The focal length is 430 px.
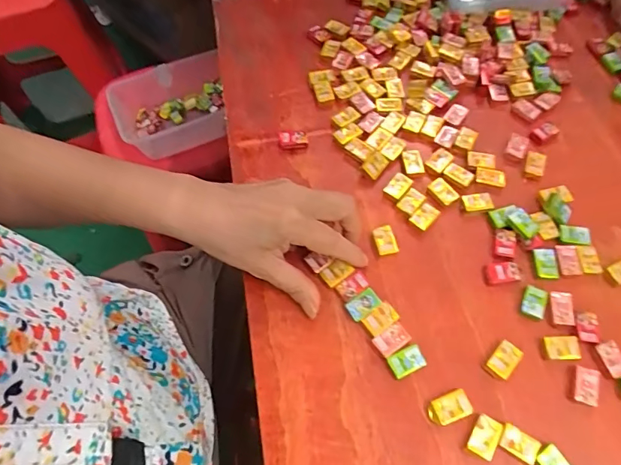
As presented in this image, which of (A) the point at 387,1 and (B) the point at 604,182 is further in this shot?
(A) the point at 387,1

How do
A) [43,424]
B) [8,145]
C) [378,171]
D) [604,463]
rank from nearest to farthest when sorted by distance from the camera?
[43,424], [604,463], [8,145], [378,171]

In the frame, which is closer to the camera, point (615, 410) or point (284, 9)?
point (615, 410)

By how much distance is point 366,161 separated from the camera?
0.378 metres

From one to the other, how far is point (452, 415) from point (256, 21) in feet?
1.446

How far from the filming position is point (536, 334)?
1.030 ft

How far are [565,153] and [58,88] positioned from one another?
117.6cm

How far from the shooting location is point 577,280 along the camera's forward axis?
0.327 meters

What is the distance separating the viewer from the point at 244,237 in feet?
1.000

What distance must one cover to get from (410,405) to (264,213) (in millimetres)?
170

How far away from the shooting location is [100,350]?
26.7 cm

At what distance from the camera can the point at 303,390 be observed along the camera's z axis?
312mm

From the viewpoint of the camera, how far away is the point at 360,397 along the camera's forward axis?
1.007 feet

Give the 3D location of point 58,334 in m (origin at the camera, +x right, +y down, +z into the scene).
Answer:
(-0.132, 0.054, 0.238)

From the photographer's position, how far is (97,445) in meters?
0.237

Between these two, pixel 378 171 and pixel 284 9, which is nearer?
pixel 378 171

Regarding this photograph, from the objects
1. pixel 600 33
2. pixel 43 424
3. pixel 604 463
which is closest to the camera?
pixel 43 424

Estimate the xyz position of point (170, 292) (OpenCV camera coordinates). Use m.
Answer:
(-0.137, 0.060, 0.439)

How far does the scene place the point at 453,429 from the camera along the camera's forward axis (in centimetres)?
28.8

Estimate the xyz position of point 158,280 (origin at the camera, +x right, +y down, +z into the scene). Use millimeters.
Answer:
(-152, 48, 445)

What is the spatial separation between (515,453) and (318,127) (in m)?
0.315

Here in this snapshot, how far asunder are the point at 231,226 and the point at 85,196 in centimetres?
10.6

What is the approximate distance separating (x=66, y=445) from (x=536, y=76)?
48.1cm
